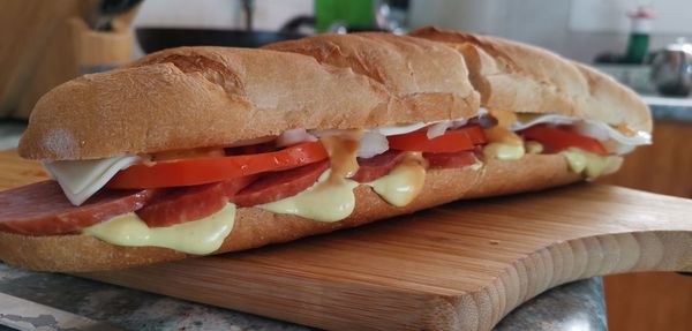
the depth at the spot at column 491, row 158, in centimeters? 47.0cm.
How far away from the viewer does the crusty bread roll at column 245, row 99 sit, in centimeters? 35.4cm.
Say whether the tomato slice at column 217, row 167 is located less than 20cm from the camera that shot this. No.
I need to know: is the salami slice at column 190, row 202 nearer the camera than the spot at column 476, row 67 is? Yes.
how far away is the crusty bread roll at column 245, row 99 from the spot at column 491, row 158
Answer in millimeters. 155mm.
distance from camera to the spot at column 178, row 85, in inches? 13.4in.
